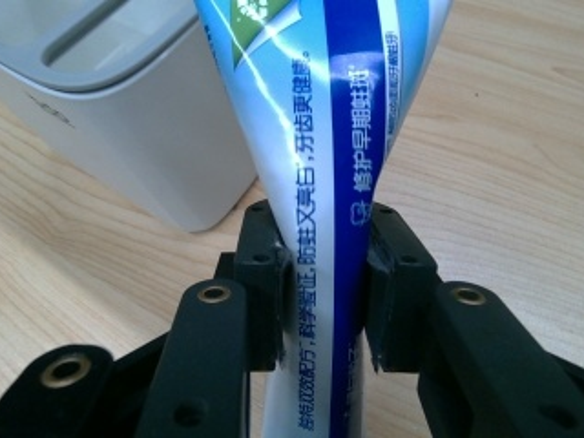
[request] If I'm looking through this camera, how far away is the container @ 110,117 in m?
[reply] 0.126 meters
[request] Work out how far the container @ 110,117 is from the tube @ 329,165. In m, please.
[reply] 0.085 meters
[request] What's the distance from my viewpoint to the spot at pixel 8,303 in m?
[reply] 0.210 meters
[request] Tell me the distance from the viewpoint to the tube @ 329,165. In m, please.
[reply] 0.076 meters
